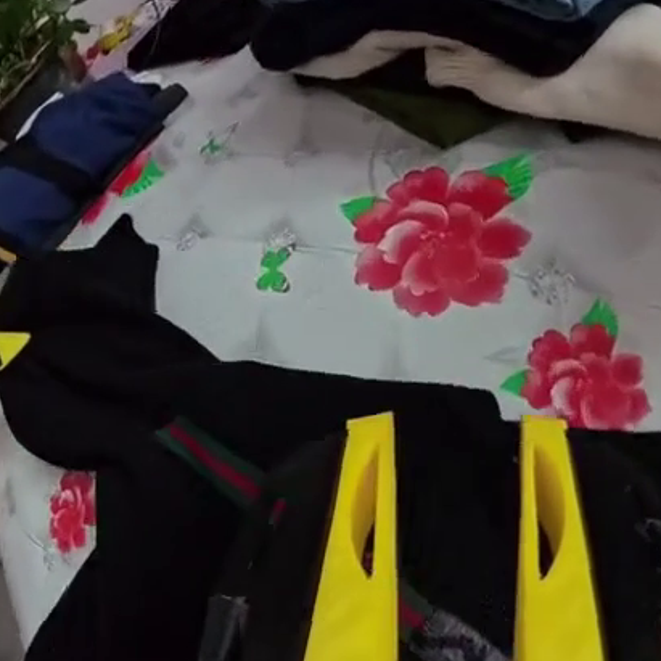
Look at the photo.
The depth of the point at 547,36 is 32.1 centimetres.
The nearer to the camera, of the point at 348,78 and the point at 529,151, is the point at 529,151.
Looking at the point at 523,106 and the point at 426,78, what sits nearer the lens is the point at 523,106.
The estimated depth of the point at 462,361 from the camera is 31.9 centimetres.
